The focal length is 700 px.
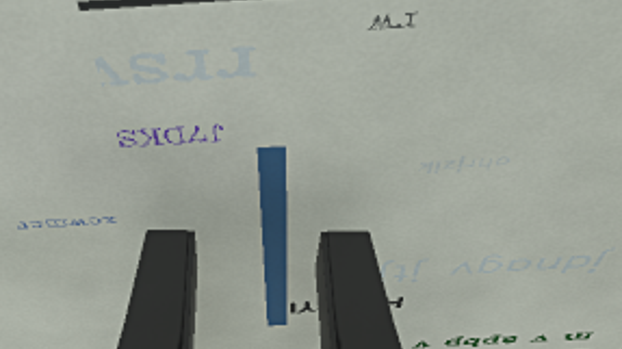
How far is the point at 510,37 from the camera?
0.348 ft

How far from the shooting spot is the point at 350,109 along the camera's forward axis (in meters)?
0.115

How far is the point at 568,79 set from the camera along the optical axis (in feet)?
0.377

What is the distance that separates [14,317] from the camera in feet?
0.543

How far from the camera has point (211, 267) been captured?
15.4cm
